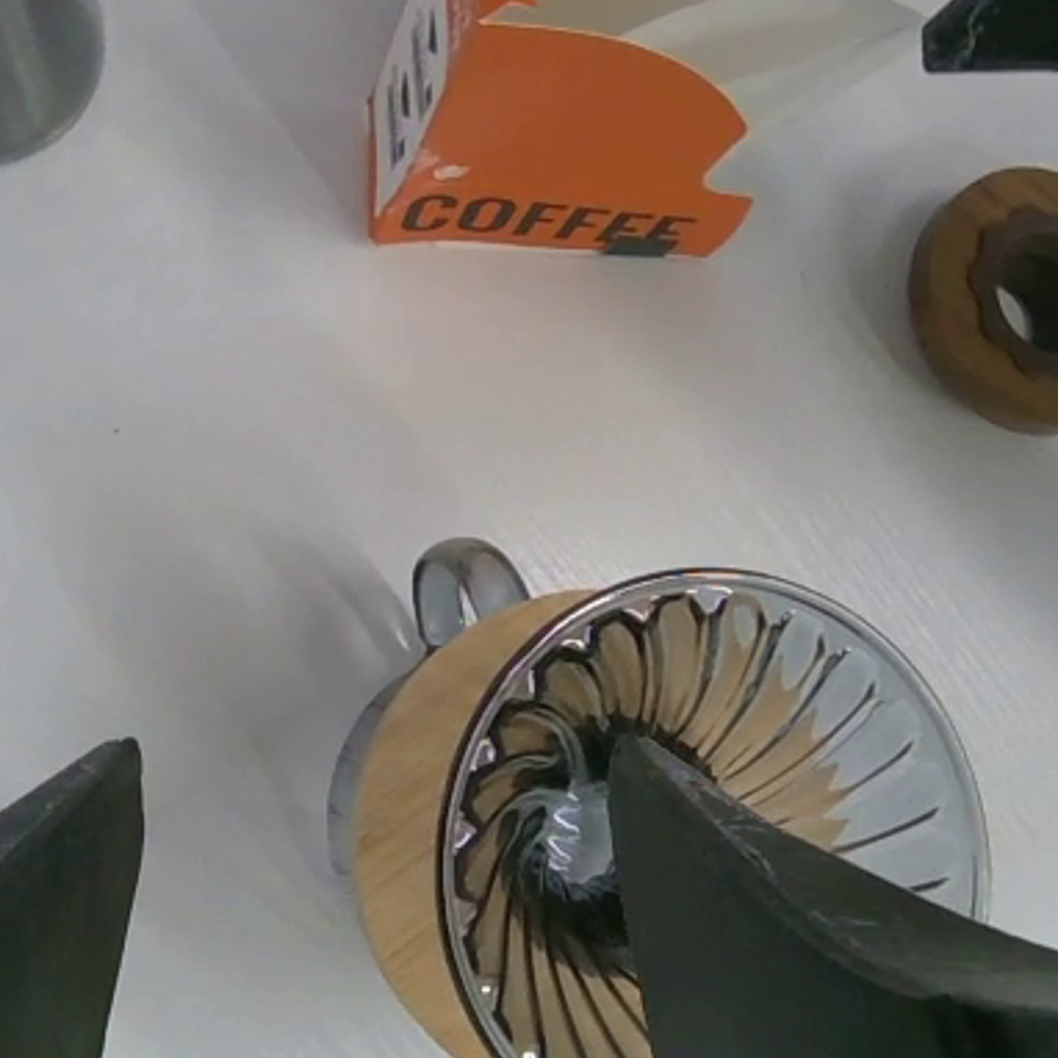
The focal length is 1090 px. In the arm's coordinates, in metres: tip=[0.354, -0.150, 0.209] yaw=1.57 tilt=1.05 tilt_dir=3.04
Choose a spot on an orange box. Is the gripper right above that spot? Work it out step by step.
Orange box: pixel (549, 112)
Spot straight below the gripper: (275, 791)
Offset right in the image ≈ 0.064 m
Offset up in the image ≈ 0.179 m
Image right, in the arm's axes = (cos(yaw), sin(yaw)) = (cos(1.57), sin(1.57)) = (0.001, 1.000)
Image up, in the arm's axes = (-sin(yaw), cos(yaw)) = (-1.000, 0.001)
Move = offset right × image right + offset up × image up = 0.064 × (0.001, 1.000) + 0.179 × (-1.000, 0.001) = (-0.179, 0.064) m
Goal = tip + move = (0.354, -0.150) + (-0.179, 0.064) = (0.175, -0.086) m
Distance to move = √((-0.179)² + 0.064²) = 0.190 m
Lined up (within 0.02 m)? 0.190 ≥ 0.02, so no
